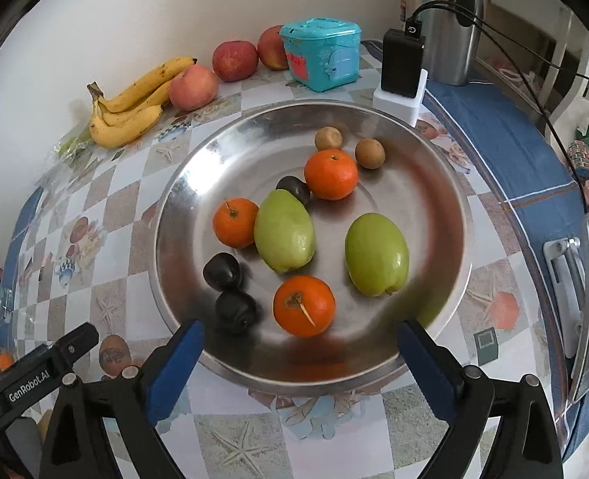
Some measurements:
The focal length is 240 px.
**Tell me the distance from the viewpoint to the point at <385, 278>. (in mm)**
approximately 127mm

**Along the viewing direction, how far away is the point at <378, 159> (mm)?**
approximately 182mm

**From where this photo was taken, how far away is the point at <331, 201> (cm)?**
approximately 19.0cm

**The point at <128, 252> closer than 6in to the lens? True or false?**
false

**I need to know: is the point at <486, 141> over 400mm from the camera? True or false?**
false

